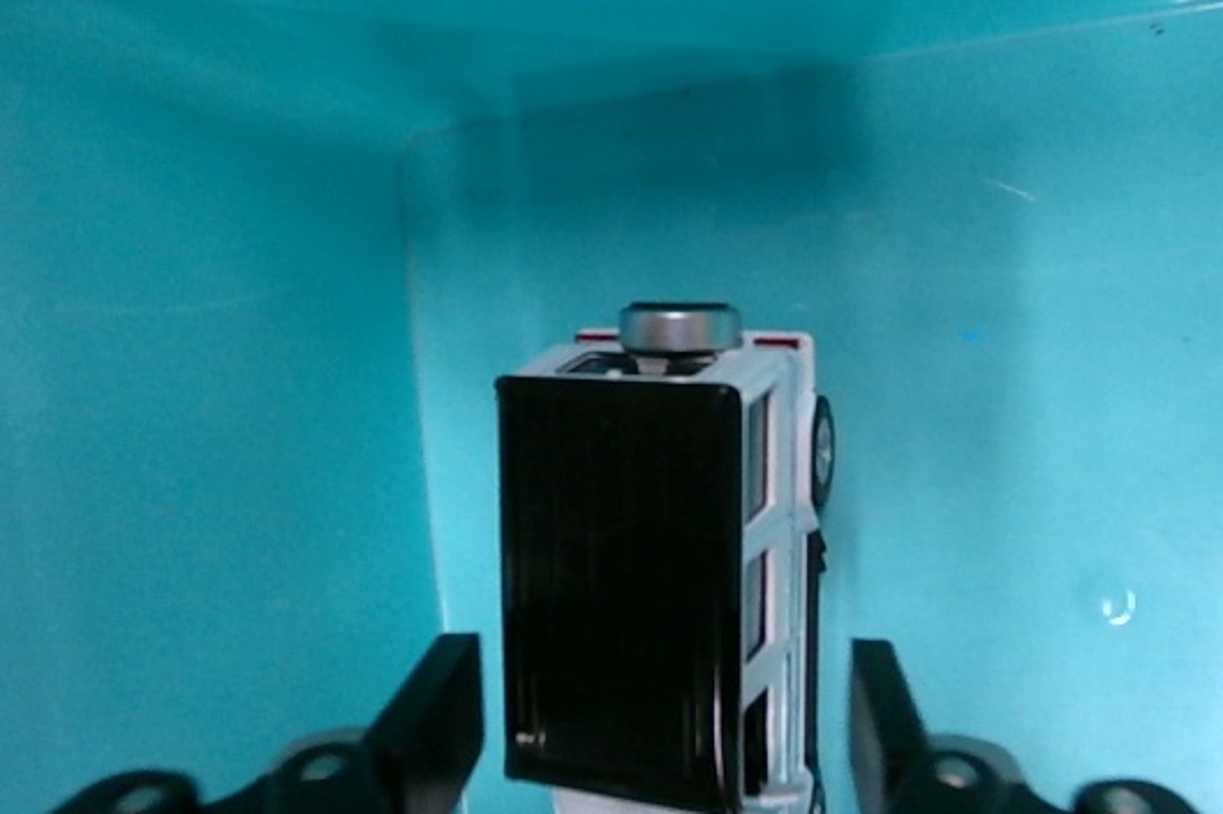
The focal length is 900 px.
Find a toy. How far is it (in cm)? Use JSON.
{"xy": [669, 440], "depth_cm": 13.0}
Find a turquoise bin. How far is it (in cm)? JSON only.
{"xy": [1055, 100], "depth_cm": 17.0}
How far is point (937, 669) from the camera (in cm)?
18.1
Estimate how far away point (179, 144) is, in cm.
16.1
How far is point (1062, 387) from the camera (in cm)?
17.0
